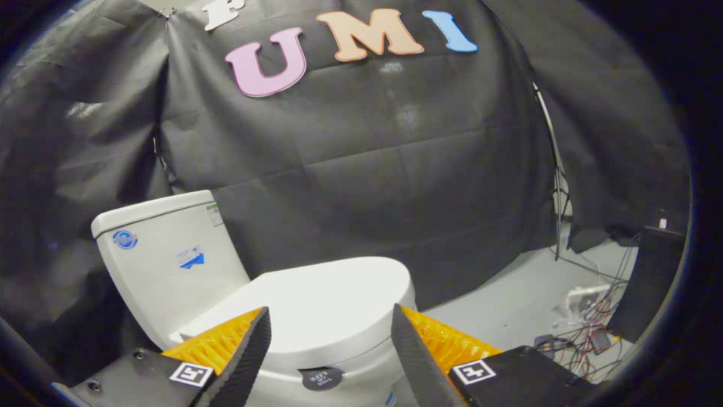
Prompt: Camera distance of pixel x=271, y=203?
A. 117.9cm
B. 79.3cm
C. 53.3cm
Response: B

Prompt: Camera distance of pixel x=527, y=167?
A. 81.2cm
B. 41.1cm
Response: A

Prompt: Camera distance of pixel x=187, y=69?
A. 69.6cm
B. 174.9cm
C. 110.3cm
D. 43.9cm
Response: A

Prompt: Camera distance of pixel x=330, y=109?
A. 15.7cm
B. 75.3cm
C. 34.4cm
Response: B

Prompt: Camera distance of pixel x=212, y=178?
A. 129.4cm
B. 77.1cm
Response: B

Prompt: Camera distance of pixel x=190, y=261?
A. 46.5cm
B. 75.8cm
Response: A

